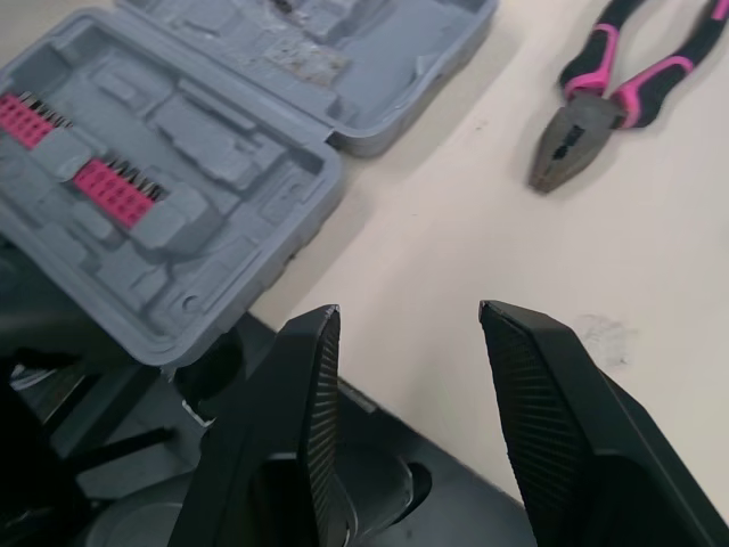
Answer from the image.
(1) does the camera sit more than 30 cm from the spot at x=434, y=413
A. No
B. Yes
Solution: A
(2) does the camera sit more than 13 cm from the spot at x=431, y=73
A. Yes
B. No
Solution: A
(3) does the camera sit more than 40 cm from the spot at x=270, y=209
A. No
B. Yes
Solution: A
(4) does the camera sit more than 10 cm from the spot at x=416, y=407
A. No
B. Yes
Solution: B
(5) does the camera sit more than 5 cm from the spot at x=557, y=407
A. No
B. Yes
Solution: B
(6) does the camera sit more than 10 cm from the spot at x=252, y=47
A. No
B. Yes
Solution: B
